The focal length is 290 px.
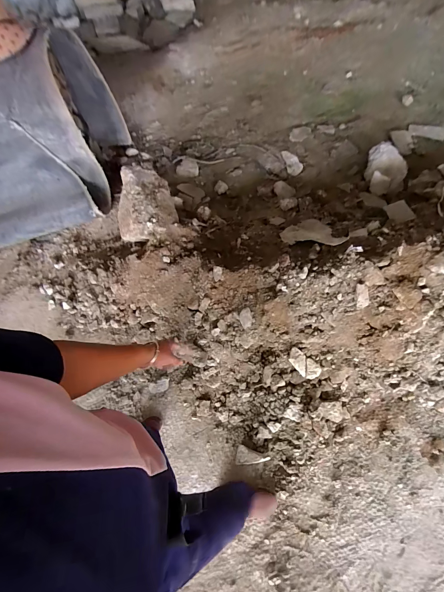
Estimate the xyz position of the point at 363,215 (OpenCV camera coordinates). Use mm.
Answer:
(778, -422, 1609)

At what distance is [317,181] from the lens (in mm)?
1790

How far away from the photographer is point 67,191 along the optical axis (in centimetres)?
180.2

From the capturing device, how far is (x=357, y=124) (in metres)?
2.089

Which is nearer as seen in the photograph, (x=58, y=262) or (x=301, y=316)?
(x=301, y=316)

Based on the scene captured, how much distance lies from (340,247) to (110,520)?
4.225ft

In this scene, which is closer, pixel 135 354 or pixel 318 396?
pixel 135 354

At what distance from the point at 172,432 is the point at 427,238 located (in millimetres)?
1340

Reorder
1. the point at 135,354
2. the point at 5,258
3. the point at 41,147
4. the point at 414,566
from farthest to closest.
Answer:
the point at 5,258
the point at 41,147
the point at 414,566
the point at 135,354

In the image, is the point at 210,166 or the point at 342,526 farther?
the point at 210,166

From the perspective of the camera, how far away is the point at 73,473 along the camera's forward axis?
8.82 inches

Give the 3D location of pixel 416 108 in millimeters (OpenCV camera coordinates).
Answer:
(1355, -1265, 2107)

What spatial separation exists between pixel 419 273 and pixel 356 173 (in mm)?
977

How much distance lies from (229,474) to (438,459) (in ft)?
2.902

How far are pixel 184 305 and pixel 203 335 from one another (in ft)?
0.596

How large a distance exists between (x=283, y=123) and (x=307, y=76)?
46.4cm

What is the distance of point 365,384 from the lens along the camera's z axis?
1.197 m

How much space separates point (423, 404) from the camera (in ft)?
3.843

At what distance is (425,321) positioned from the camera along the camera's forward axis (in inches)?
44.50

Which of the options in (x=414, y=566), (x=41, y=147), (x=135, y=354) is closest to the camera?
(x=135, y=354)

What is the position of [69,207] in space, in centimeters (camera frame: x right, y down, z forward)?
(-83.0, -46.1, 178.9)

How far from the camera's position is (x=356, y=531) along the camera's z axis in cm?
98.8

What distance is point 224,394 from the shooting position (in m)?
1.281
